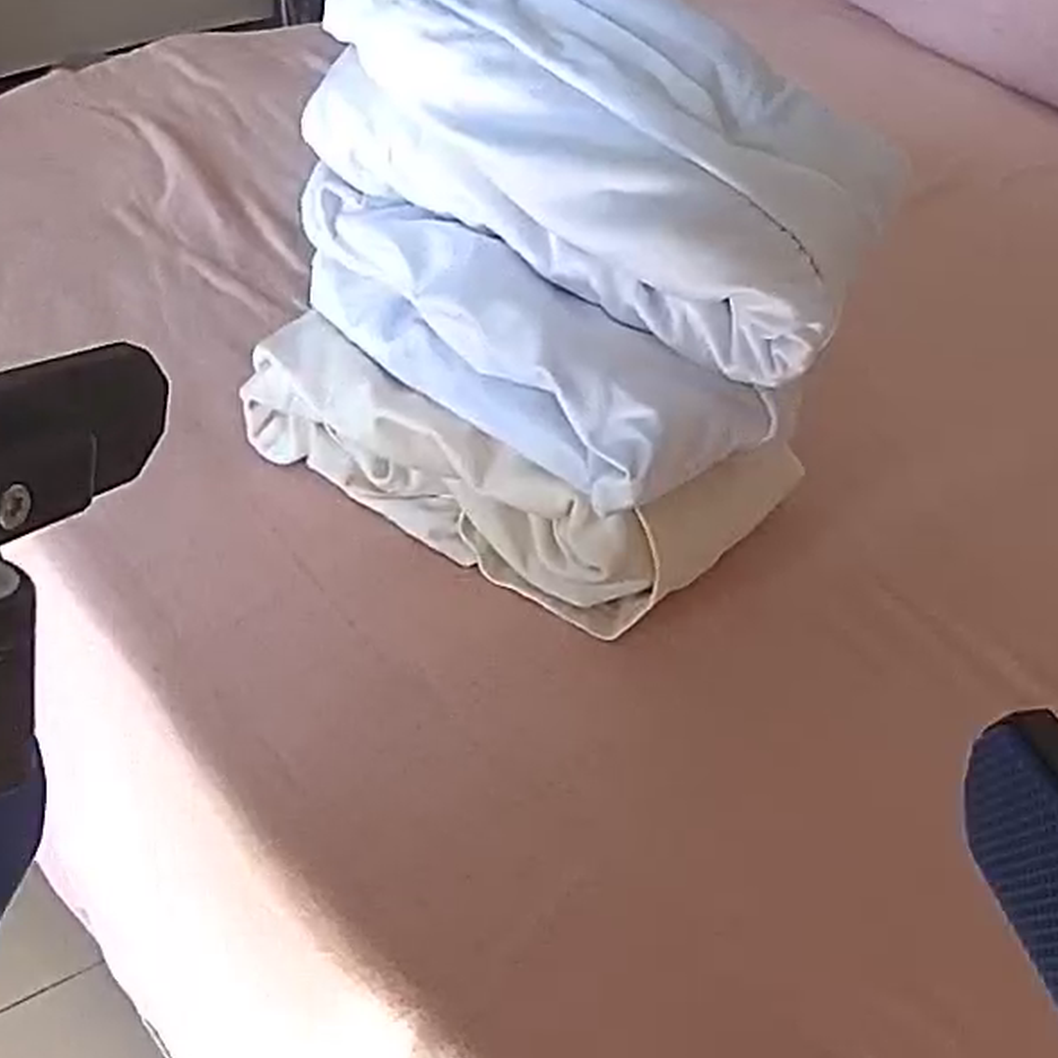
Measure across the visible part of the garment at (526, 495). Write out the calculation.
Actual span ~ 18.6 cm
Opposite edges: (247, 419), (729, 552)
Span in the image = sqrt((729 - 247)**2 + (552 - 419)**2) = 500 px
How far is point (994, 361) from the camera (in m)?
0.541
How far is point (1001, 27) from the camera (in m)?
0.920
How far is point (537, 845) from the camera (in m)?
0.294
